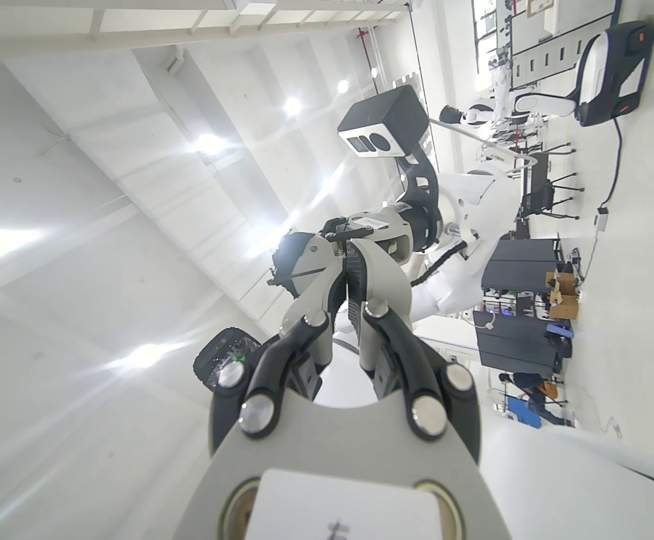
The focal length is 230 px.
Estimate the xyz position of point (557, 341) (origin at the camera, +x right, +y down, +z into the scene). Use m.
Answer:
(3.661, 1.559, 3.968)

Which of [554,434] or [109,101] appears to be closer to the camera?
[554,434]

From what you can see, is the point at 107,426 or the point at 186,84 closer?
the point at 107,426

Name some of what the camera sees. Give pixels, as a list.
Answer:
- zip tie (312,272)

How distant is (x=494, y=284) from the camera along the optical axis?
15.144 ft

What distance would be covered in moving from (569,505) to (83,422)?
522.7 cm

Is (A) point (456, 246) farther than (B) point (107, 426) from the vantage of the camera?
No

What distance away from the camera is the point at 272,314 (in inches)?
215.64

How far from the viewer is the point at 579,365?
3.413m

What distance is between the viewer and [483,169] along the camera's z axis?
283mm

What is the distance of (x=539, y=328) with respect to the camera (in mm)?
4122

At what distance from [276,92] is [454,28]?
532.0 centimetres

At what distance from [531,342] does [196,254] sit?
6375 millimetres

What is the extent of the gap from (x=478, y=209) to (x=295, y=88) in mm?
6617

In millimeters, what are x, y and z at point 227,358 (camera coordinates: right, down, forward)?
(-314, 280, 597)

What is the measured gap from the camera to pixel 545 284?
4.238 m

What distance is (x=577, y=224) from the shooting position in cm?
340.5

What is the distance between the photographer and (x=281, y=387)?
65 millimetres
